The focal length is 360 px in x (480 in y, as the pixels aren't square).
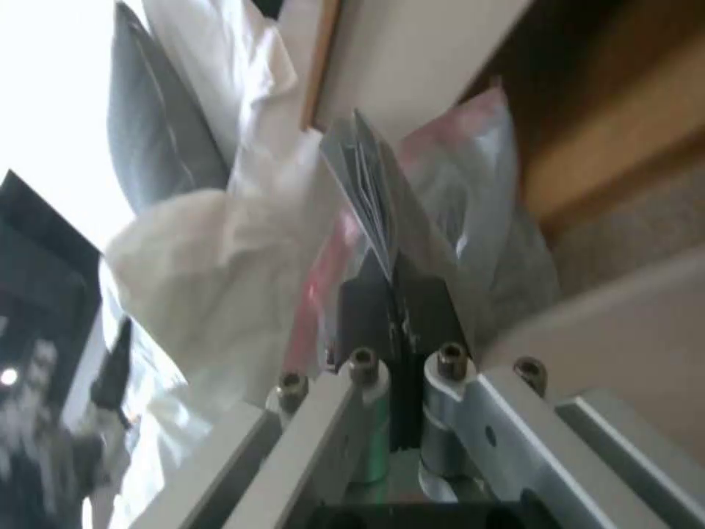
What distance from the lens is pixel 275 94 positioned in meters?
0.60

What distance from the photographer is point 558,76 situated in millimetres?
586

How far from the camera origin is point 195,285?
420mm

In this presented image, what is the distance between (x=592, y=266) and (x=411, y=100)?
0.33 meters

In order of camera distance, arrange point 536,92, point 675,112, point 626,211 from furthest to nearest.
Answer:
point 536,92, point 626,211, point 675,112

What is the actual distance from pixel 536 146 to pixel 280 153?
431 millimetres

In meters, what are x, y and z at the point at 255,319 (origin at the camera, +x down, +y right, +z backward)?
(0.055, -0.129, -0.466)

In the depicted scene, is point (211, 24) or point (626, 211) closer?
point (626, 211)

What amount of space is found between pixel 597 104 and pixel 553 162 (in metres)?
0.08

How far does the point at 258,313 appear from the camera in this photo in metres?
0.47

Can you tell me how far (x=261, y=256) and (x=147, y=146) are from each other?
0.33m

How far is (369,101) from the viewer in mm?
450

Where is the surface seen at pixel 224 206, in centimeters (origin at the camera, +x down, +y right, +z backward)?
(-5.6, -17.1, -46.7)

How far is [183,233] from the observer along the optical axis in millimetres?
427

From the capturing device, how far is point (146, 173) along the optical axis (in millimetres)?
640

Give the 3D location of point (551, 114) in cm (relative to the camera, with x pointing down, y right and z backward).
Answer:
(-18.4, 32.5, -58.2)

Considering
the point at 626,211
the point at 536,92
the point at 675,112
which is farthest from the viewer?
the point at 536,92

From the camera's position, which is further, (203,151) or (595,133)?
(203,151)

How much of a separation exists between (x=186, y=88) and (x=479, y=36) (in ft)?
1.91

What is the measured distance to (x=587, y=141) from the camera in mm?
502

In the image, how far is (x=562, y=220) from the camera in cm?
53.1

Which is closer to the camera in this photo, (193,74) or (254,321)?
(254,321)

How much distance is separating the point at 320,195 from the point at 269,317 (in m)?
0.18
